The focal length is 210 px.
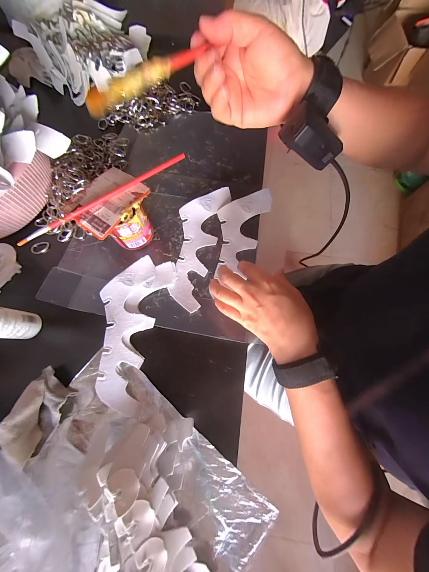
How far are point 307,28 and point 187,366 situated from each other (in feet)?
4.298

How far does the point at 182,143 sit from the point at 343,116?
292 mm

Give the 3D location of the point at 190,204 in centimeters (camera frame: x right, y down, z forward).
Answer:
(-4.1, -13.9, 36.2)

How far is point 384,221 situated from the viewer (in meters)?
1.215

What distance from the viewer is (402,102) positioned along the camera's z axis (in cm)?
22.1

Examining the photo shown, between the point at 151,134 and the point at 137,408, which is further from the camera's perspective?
the point at 151,134

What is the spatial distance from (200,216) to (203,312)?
0.164 meters

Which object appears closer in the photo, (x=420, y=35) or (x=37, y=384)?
(x=37, y=384)

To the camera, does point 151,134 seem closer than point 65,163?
No

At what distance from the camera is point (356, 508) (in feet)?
0.617

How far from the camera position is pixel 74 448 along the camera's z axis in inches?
10.78

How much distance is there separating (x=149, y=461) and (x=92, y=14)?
32.74 inches

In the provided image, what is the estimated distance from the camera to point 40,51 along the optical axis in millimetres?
421

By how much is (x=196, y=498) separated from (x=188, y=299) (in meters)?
0.246

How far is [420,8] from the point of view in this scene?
1.320m

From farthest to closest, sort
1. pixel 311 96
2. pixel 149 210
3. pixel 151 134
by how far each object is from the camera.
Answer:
pixel 151 134 > pixel 149 210 > pixel 311 96

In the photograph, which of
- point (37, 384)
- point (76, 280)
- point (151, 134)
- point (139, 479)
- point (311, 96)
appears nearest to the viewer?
point (311, 96)

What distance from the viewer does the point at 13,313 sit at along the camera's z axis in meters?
0.282

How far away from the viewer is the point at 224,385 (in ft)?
0.963

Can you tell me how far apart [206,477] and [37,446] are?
0.212 m

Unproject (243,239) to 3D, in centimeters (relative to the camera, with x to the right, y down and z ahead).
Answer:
(4.8, -7.7, 35.0)

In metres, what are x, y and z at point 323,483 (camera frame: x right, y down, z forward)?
(0.105, 0.191, 0.206)

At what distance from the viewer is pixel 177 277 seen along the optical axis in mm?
334
